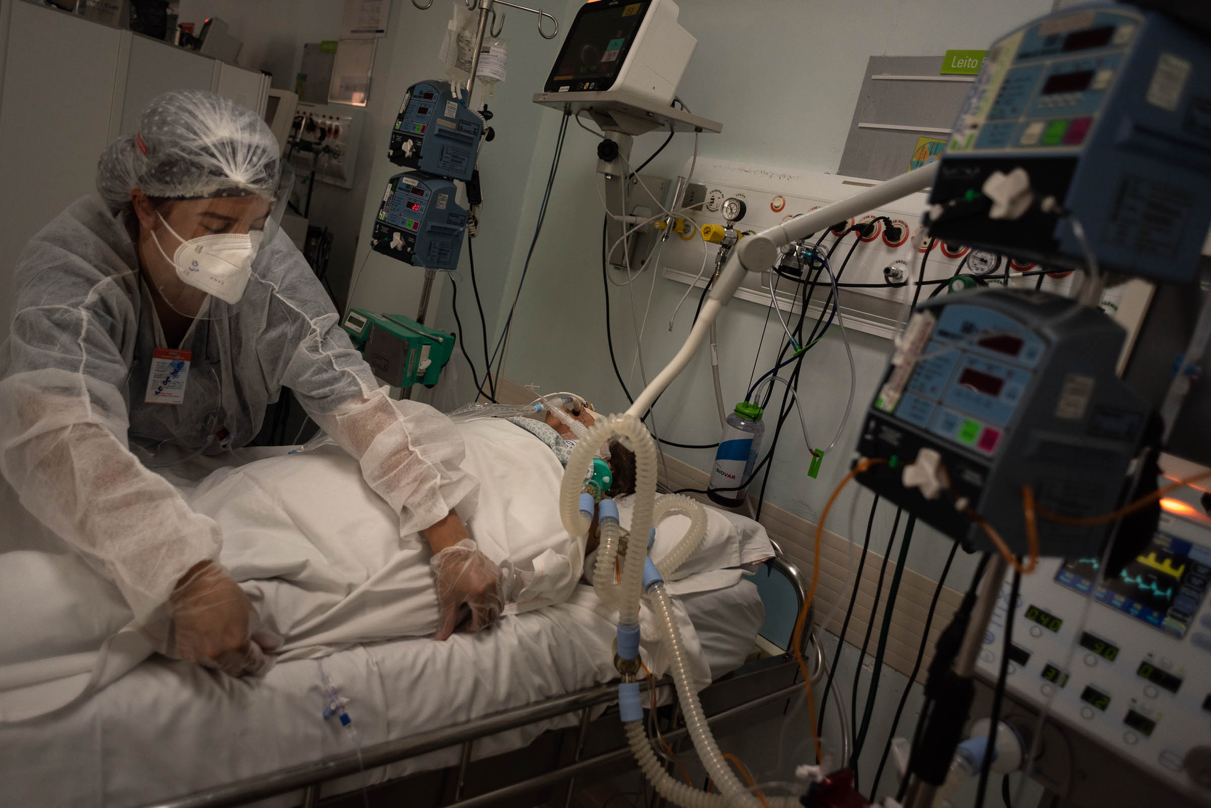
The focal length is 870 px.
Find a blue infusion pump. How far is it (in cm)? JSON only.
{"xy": [1008, 417], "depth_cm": 70.9}
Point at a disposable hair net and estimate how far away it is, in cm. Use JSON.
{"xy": [191, 153], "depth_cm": 123.2}
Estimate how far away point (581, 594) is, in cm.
138.1
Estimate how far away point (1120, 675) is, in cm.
100.2
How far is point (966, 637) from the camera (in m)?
0.788
